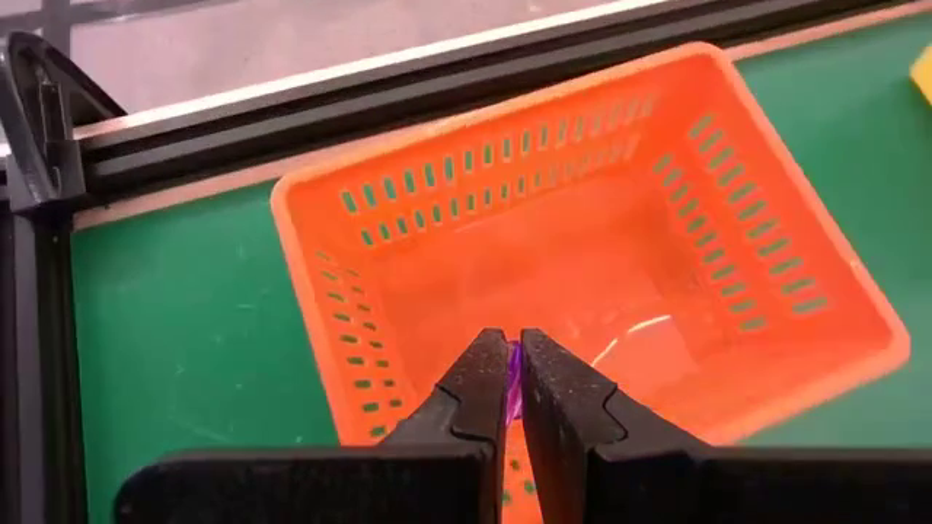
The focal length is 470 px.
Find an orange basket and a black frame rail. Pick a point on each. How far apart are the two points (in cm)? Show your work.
Orange basket: at (597, 211), depth ≈ 19.6 cm
Black frame rail: at (66, 173), depth ≈ 18.4 cm
Difference across the image ≈ 21.3 cm
Depth difference = 19.6 - 18.4 = 1.2 cm
Distance = √(difference across the image² + depth difference²) = √(21.3² + 1.2²) = 21.3 cm
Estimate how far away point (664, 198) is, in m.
0.193
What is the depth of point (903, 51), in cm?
22.9
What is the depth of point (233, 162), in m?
0.206
